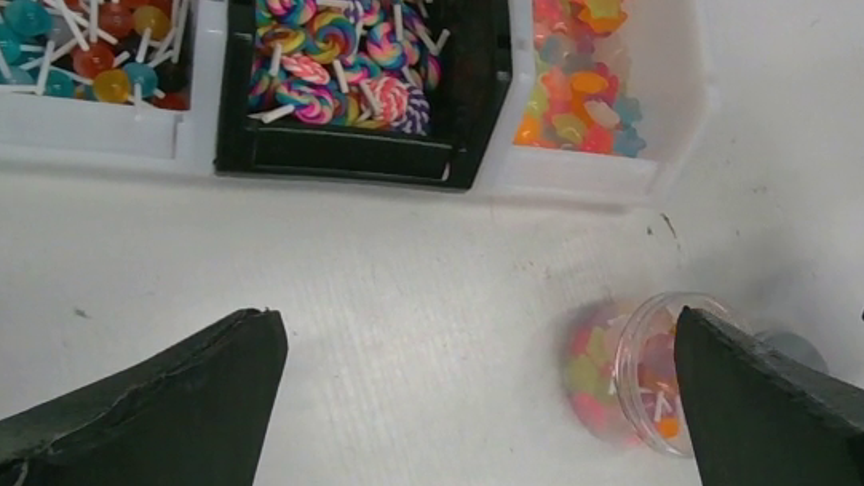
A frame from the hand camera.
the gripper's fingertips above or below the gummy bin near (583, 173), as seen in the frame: below
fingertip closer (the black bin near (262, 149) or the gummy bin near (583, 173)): black bin
